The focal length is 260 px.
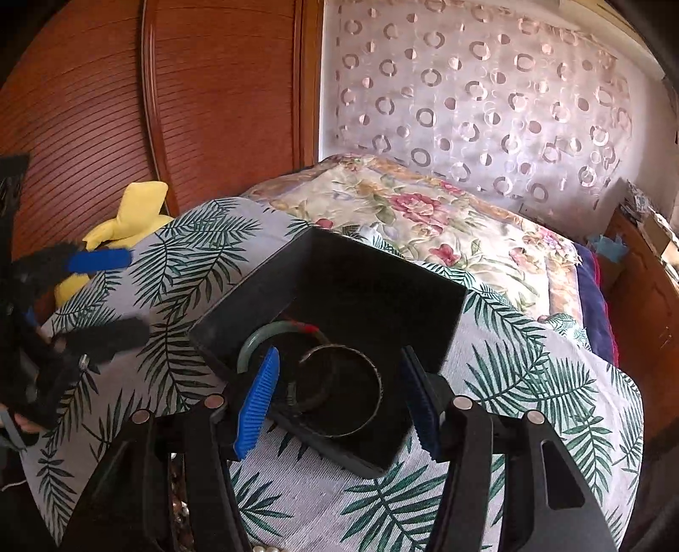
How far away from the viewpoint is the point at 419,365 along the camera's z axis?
9.7 cm

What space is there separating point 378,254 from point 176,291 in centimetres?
19.7

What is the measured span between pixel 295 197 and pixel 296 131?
19.65 inches

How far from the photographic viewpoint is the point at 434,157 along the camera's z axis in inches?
65.47

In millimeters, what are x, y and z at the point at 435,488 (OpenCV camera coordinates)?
(59, 122, 115)

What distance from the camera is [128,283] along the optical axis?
23.0cm

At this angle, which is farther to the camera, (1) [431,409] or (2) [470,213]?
(2) [470,213]

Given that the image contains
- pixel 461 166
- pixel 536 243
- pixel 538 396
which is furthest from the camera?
pixel 461 166

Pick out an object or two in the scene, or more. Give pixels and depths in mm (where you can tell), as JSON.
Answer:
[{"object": "wooden wardrobe", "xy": [106, 105]}, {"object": "palm-leaf bedspread", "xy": [531, 381], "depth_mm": 162}, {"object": "green jade bangle", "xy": [254, 340]}, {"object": "black box", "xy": [382, 271], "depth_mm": 182}, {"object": "silver cuff bangle", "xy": [339, 428]}]

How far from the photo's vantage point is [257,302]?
0.174 metres

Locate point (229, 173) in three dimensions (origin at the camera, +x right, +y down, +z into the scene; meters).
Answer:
(-0.428, -0.447, 0.898)

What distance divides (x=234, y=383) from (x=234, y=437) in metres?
0.026

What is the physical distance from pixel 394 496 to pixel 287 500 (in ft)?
0.204

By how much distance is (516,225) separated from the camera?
93.2 cm

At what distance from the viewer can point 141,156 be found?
1.843 feet

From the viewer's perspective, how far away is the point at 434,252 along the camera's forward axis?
0.741 m

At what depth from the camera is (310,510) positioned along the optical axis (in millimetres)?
108

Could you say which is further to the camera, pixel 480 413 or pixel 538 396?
pixel 538 396
